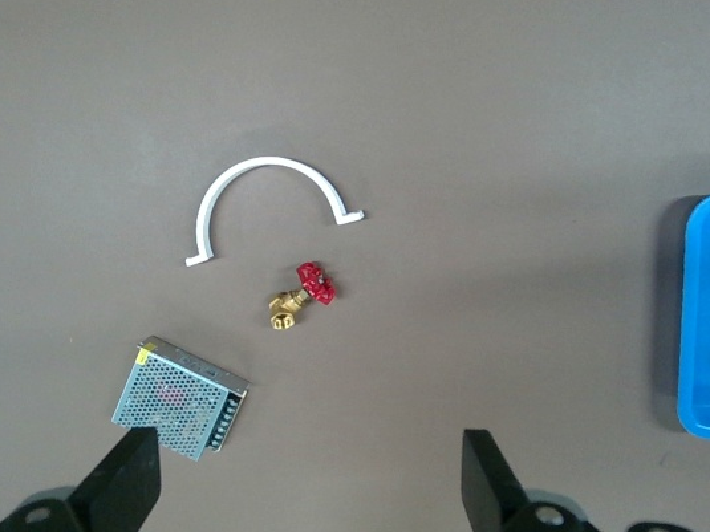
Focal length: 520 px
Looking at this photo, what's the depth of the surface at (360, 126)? 54.8 cm
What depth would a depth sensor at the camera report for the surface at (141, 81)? 54.9 cm
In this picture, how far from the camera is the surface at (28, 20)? 54.3 cm
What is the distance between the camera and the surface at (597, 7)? 52.0 cm
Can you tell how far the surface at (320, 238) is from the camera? 57.0 cm
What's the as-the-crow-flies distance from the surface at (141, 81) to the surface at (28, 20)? 13.9 cm
